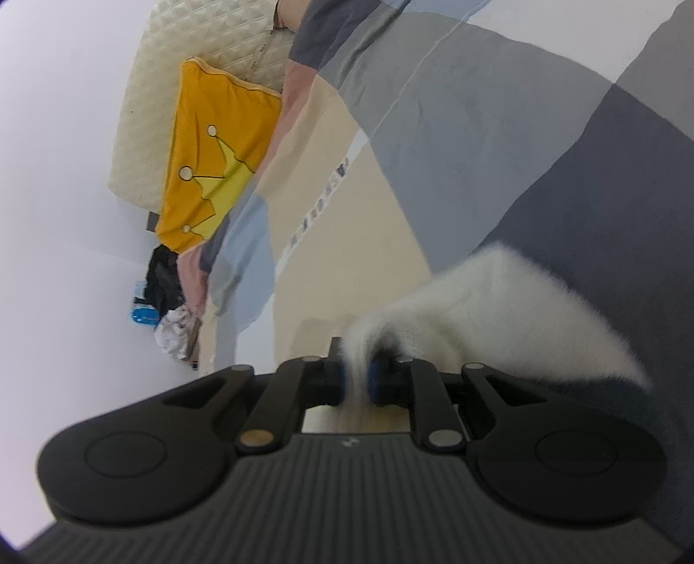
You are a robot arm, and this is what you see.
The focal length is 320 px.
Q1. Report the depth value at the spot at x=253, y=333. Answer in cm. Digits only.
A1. 45.0

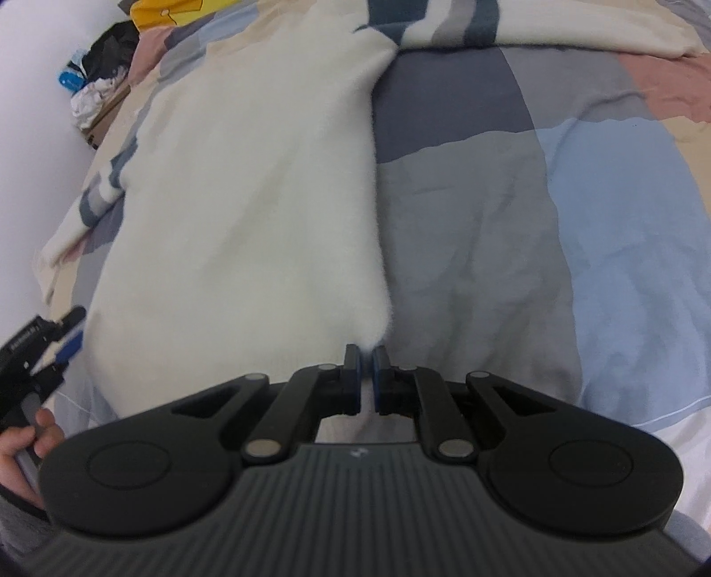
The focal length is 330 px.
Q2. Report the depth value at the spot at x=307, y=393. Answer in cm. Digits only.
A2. 8.2

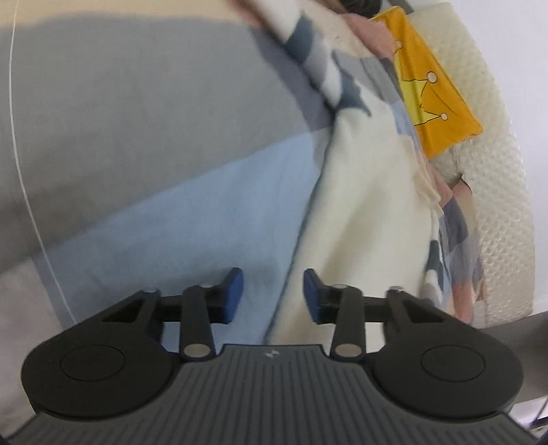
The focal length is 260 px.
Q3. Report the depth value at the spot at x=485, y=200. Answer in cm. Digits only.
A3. 88.7

